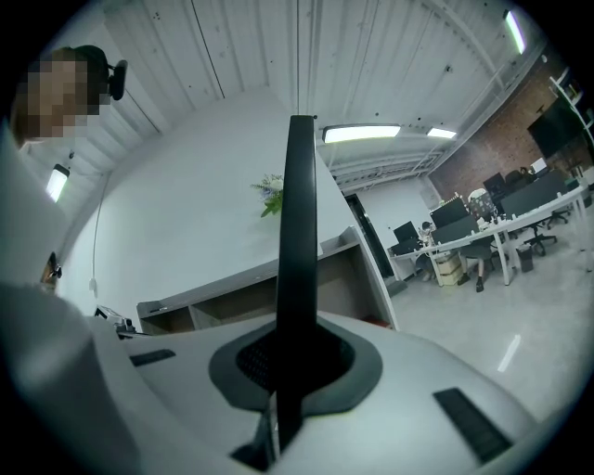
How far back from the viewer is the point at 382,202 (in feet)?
11.146

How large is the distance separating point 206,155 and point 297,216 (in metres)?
0.912

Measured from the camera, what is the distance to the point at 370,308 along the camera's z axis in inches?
17.75

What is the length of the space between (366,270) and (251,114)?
3.811ft

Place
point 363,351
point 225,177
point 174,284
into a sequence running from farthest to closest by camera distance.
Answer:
point 225,177 > point 174,284 > point 363,351

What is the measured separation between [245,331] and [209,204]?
2.178 ft

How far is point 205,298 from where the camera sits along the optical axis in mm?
360

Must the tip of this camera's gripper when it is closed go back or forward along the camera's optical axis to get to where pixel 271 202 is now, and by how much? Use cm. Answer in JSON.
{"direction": "forward", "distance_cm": 32.3}

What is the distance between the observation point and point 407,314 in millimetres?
1904

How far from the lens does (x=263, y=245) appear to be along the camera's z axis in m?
0.530

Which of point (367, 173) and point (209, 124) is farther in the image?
point (367, 173)

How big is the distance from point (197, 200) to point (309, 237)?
0.724 m

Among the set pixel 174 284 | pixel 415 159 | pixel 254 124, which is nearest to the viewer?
pixel 174 284

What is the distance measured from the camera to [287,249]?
76 millimetres

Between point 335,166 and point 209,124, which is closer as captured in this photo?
point 209,124

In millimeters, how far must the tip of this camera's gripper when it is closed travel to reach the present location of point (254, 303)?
446

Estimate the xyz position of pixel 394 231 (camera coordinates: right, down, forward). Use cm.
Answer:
(216.0, -15.9, 277.6)

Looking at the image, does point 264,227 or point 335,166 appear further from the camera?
point 335,166

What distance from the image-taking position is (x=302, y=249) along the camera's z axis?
3.00 inches

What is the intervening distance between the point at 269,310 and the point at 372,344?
1.612 ft

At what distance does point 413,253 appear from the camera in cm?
223.6

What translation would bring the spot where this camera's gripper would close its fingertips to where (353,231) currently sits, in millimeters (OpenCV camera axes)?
(175, -75, 306)

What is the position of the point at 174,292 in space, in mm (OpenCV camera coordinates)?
(-539, 235, 467)

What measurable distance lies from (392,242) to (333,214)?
3333 millimetres

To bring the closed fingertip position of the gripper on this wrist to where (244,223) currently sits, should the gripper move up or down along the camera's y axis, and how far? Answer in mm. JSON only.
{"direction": "up", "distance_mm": 116}

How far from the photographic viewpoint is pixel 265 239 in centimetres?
53.6

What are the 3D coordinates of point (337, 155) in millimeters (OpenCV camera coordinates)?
(690, -1475, 2222)
